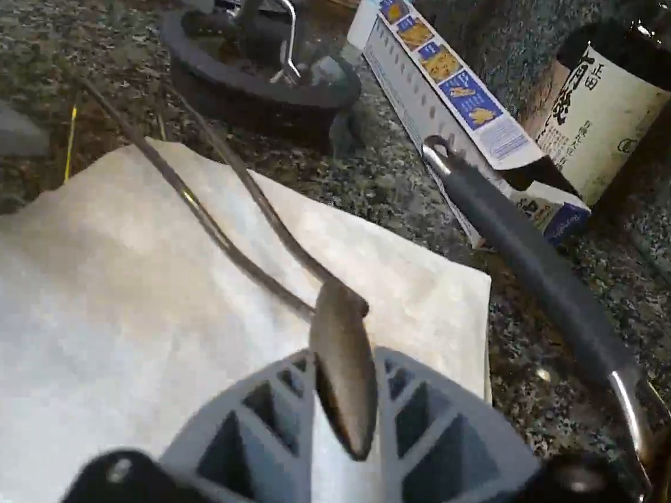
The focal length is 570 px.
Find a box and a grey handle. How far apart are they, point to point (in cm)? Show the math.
Box: pixel (437, 96), depth ≈ 43.0 cm
Grey handle: pixel (551, 281), depth ≈ 25.7 cm
Gap across the image ≈ 12.1 cm
Depth gap = 43.0 - 25.7 = 17.3 cm
Total distance = √(gap across the image² + depth gap²) = √(12.1² + 17.3²) = 21.1 cm
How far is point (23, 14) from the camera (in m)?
0.398
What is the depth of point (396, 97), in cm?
50.4
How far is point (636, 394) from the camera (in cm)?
23.1
